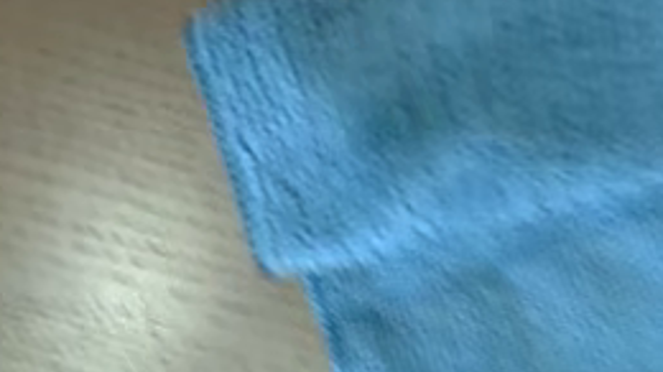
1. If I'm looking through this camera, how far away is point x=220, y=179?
7.7 in
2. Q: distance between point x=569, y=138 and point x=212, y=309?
3.6 in
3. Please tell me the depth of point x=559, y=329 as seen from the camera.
7.7 in
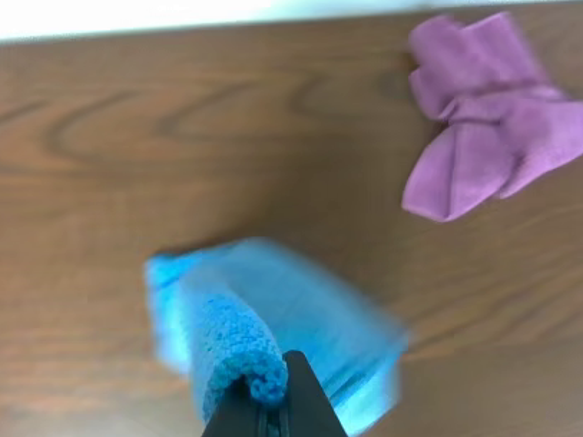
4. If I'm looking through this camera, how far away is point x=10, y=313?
15.6 in
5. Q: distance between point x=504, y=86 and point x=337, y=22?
7.1 in
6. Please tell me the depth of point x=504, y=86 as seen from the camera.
18.0 in
